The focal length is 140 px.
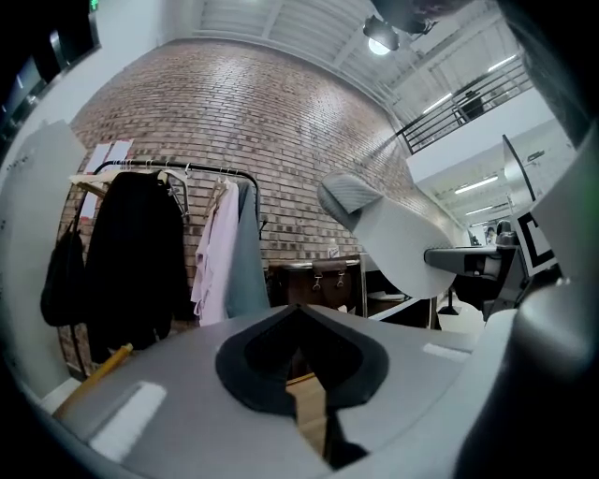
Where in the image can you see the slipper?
[401,238]

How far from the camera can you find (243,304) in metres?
0.33

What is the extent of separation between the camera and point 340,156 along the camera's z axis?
1.35m

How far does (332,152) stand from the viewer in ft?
4.31

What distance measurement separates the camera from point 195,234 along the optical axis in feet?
2.23

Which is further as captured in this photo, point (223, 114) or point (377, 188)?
point (377, 188)

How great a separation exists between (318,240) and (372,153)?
168.4 cm

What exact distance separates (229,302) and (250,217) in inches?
9.80

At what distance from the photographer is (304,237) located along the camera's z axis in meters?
0.99

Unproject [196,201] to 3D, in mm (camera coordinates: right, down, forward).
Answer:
(-605, -208, 704)

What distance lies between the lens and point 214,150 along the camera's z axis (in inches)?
31.18

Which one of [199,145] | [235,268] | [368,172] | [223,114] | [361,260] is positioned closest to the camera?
[235,268]

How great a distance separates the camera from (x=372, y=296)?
87.1cm

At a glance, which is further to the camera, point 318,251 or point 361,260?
point 318,251

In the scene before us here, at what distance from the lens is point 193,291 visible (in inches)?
22.79

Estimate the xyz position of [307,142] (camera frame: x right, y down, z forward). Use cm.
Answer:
(7.3, -89.2, 118.2)

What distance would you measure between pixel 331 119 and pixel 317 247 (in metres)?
1.68

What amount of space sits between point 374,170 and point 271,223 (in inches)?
62.44
